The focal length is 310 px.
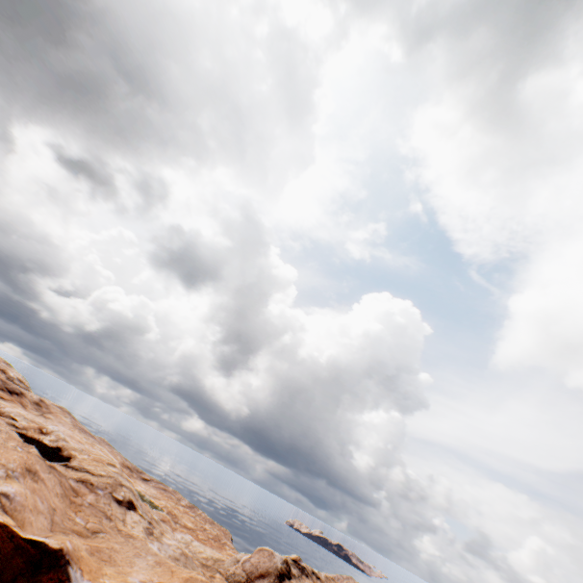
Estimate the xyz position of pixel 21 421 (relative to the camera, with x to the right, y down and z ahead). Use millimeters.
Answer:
(-32991, 15990, 36968)

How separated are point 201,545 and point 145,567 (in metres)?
22.4

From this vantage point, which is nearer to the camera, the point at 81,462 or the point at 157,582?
the point at 157,582

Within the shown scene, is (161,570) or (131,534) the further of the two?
(131,534)

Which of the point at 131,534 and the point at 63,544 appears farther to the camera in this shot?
the point at 131,534

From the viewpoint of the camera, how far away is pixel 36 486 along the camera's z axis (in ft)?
73.5

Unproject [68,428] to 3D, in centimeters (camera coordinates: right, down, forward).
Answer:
(-3327, 2053, 4518)

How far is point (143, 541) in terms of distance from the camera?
2717 cm

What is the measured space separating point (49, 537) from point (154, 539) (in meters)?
13.5

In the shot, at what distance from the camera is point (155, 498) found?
4694 cm

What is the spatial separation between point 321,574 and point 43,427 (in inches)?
1791

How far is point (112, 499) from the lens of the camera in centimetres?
2924

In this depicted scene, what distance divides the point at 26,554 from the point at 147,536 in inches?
561

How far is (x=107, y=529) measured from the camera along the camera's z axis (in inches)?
1013

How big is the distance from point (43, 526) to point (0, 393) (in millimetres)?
28517

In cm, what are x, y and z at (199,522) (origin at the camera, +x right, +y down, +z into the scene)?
(-1473, 3698, 4817)

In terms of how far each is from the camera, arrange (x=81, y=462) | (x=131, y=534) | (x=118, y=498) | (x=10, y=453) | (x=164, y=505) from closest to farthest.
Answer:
1. (x=10, y=453)
2. (x=131, y=534)
3. (x=118, y=498)
4. (x=81, y=462)
5. (x=164, y=505)

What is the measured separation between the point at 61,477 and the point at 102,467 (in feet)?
26.4

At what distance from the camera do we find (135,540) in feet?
87.4

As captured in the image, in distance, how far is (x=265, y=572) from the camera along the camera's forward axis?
34948 mm

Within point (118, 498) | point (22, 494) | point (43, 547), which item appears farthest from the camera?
point (118, 498)

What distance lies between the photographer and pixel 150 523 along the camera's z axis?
31.2 meters

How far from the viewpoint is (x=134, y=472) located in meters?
50.9
